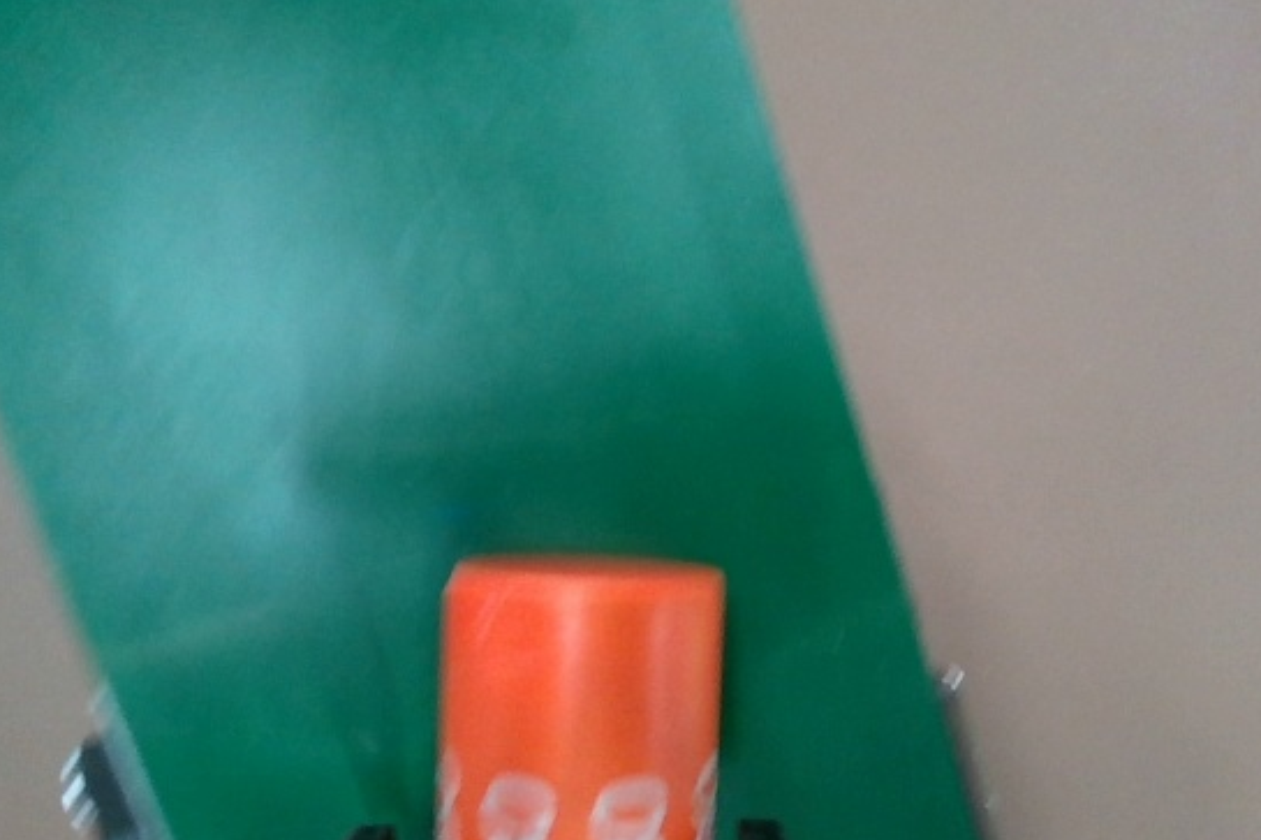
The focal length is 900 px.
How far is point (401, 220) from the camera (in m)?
0.162
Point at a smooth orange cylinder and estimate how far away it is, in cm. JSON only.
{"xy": [584, 746], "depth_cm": 12.7}
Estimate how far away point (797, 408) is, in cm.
17.3
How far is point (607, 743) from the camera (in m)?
0.127
